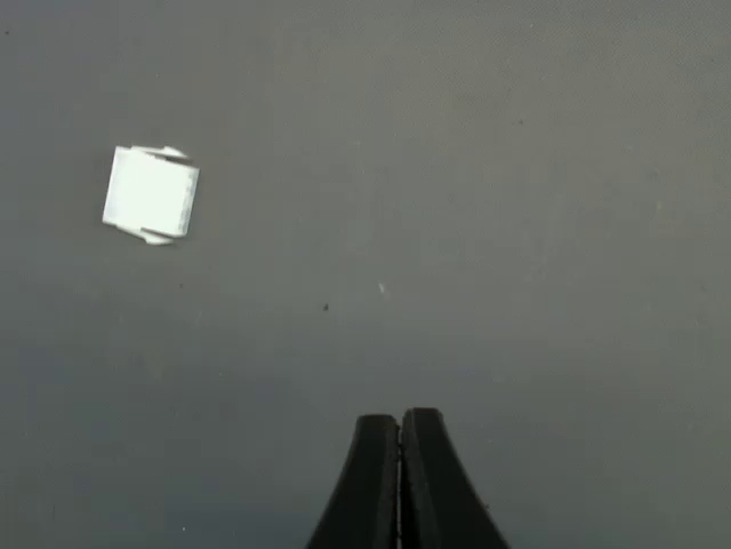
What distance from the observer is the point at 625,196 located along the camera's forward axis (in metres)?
0.225

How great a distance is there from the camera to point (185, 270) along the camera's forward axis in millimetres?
238

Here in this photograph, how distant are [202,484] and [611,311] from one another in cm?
15.2

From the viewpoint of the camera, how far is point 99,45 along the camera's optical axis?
232 millimetres

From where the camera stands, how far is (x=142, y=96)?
0.763 feet

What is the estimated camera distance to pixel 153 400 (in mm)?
243

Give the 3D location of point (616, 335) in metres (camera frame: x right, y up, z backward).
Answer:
(0.082, -0.020, -0.230)

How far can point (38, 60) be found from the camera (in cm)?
23.4

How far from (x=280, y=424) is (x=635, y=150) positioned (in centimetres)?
14.9

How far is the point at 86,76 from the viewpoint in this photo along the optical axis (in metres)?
0.233

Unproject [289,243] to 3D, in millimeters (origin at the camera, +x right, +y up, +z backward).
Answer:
(-26, 11, -234)

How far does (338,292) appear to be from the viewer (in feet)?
0.771

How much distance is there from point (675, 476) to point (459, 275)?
9.8cm

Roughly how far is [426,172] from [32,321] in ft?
0.478

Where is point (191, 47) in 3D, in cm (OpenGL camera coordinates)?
(-5.8, 7.5, -23.0)

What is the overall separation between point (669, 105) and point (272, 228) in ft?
0.439

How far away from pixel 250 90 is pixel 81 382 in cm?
11.7

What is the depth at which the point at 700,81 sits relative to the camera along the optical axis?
22.0cm
